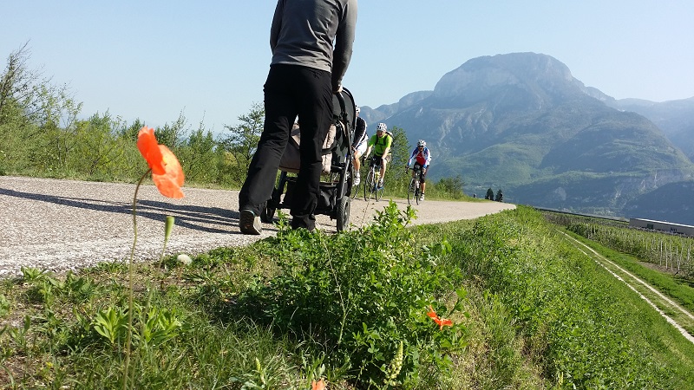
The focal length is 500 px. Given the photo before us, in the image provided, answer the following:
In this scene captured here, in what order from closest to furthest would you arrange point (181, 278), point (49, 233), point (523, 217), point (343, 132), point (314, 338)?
point (314, 338), point (181, 278), point (49, 233), point (343, 132), point (523, 217)

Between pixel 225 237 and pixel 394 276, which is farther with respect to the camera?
pixel 225 237

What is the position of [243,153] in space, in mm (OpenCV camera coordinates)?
(-4357, -1732, 21141)

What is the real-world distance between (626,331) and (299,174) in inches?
501

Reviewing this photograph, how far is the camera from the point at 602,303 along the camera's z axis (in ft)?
42.4

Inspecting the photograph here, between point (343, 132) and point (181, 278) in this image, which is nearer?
point (181, 278)

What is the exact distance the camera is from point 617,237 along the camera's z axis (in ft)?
231

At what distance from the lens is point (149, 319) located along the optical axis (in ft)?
5.94

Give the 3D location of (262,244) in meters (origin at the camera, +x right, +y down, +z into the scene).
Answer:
(-0.69, 0.41, 4.10)

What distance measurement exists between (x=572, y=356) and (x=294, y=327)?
4902mm

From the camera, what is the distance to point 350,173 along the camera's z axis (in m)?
6.23

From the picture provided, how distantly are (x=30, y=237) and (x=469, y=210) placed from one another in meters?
18.6

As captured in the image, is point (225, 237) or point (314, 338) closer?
point (314, 338)

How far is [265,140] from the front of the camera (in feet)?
14.1

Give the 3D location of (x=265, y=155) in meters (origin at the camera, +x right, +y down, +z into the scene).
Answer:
(-0.69, -0.33, 4.25)

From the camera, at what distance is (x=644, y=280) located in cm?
4403

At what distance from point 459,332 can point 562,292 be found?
5.79 m

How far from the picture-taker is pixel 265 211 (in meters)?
5.73

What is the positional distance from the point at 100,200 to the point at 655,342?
21.4 metres

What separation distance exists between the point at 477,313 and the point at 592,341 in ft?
14.7

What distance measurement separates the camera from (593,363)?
698 centimetres

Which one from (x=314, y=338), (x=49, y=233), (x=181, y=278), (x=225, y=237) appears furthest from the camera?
(x=225, y=237)

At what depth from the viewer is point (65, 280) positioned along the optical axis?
2.49 metres
